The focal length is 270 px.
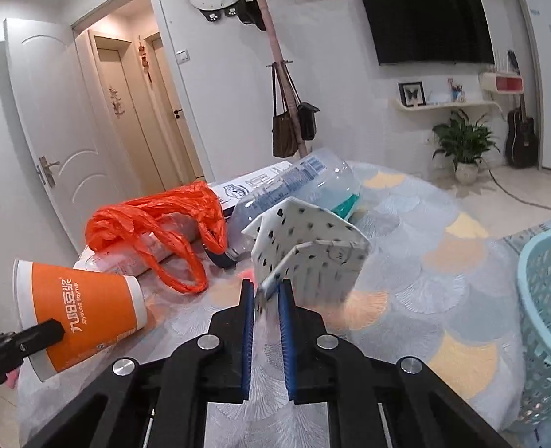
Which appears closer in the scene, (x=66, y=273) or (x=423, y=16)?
(x=66, y=273)

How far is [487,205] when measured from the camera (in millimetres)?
1362

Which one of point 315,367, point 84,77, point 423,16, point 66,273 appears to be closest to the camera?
point 315,367

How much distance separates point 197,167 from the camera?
131.23 inches

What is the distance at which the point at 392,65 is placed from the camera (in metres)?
1.461

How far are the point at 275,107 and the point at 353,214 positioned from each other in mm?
1344

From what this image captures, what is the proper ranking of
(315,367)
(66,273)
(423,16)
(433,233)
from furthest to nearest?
(423,16) → (433,233) → (66,273) → (315,367)

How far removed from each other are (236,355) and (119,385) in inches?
1.45

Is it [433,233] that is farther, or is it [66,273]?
[433,233]

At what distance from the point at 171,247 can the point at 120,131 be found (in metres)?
2.845

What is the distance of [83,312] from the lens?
0.162 metres

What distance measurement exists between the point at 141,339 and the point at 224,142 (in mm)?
1699

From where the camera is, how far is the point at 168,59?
4.854 feet

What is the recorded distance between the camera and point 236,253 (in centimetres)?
27.3

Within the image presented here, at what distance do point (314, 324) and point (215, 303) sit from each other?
0.167m

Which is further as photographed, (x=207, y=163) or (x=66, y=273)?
(x=207, y=163)

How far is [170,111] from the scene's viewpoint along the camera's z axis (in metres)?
3.022

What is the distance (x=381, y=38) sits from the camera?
1333 mm

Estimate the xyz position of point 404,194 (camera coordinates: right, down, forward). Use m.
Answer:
(0.156, -0.035, 0.304)

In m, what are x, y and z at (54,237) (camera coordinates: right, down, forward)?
(-1.294, 0.078, 1.211)

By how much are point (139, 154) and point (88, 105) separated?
3.968 feet

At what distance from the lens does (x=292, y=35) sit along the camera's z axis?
140.9 cm

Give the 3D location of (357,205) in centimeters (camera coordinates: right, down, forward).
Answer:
(9.8, -2.2, 31.6)
